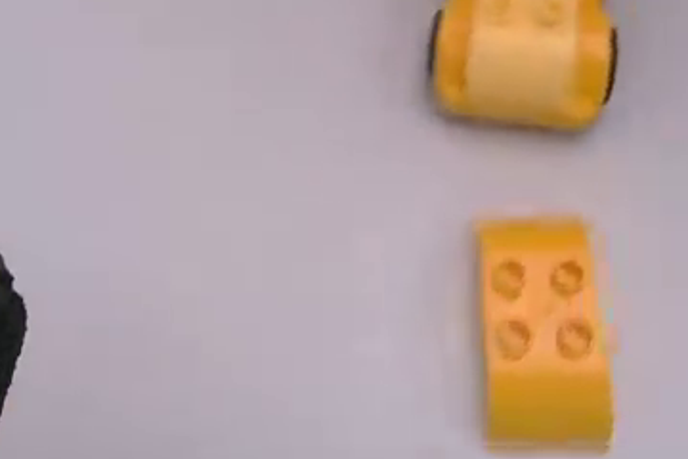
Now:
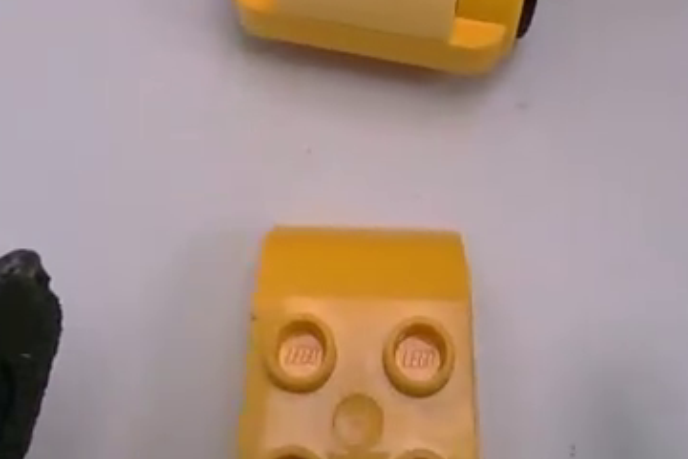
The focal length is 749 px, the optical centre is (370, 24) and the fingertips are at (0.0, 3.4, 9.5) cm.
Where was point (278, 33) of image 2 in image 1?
[465, 111]
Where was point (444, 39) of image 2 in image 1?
[562, 111]
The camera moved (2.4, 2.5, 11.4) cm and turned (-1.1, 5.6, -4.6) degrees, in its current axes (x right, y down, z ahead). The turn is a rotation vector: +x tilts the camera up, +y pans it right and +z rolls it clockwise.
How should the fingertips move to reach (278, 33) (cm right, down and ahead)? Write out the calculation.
In image 1: (465, 111)
Lens distortion: small
With the camera's turn undone = (465, 111) rotated by (1.1, -5.6, 4.6) degrees = (385, 100)
Disparity in x = 385 - 278 = 107 px
Pixels from centre = 385 - 370 = 15 px
Depth = (focal length × move right - pixels from centre × move ahead) / disparity = (749 × 2.4 - 15 × 11.4) / 107 = (1797.6 - 171) / 107 = 1626.6 / 107 = 15.2 cm
Right of the camera = (x - centre x) × depth / focal length = (278 - 370) × 15.2 / 749 = -1.9 cm
Down from the camera = (y - centre y) × depth / focal length = (33 - 24) × 15.2 / 749 = 0.2 cm
Offset = (right, down, depth) - fingertips = (-1.9, 0.2, 15.2) - (0.0, 3.4, 9.5) = (-1.9, -3.2, 5.7) cm
Is that point where the fingertips would close? no
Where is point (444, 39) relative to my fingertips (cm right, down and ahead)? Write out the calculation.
In image 1: (562, 111)
Lens distortion: small
With the camera's turn undone = (562, 111) rotated by (1.1, -5.6, 4.6) degrees = (479, 107)
Disparity in y = 107 - 39 = 68 px
Pixels from centre = 107 - 24 = 83 px
Depth = (focal length × move down - pixels from centre × move ahead) / disparity = (749 × 2.5 - 83 × 11.4) / 68 = (1872.5 - 946.2) / 68 = 926.3 / 68 = 13.6 cm
Right of the camera = (x - centre x) × depth / focal length = (444 - 370) × 13.6 / 749 = 1.3 cm
Down from the camera = (y - centre y) × depth / focal length = (39 - 24) × 13.6 / 749 = 0.3 cm
Offset = (right, down, depth) - fingertips = (1.3, 0.3, 13.6) - (0.0, 3.4, 9.5) = (1.3, -3.1, 4.1) cm
Is that point where the fingertips would close? no
